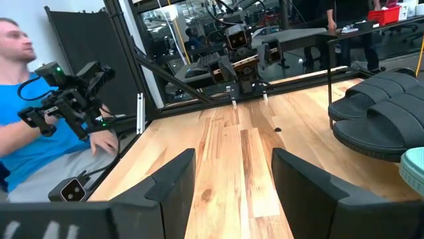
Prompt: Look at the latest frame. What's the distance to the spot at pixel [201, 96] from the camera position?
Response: 756mm.

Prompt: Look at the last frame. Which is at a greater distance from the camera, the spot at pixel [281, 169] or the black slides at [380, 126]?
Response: The black slides at [380, 126].

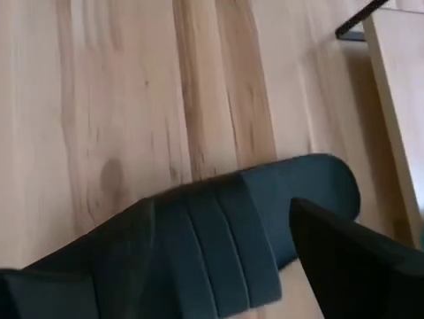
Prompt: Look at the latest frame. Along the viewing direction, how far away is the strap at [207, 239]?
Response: 191mm.

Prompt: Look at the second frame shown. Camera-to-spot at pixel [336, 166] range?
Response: 269mm.

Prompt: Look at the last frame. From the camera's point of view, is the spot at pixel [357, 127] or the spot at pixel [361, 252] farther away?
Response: The spot at pixel [357, 127].

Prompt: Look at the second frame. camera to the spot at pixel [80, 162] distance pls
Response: 212mm.

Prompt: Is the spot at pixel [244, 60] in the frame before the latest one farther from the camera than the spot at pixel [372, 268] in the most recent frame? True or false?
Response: True.

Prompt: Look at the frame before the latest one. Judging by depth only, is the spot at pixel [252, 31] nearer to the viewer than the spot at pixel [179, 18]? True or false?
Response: True.

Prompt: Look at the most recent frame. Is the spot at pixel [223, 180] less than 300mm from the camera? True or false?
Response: True.

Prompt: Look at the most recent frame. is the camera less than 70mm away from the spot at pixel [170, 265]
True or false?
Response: False.

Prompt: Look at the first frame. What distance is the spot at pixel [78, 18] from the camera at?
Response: 2732mm.

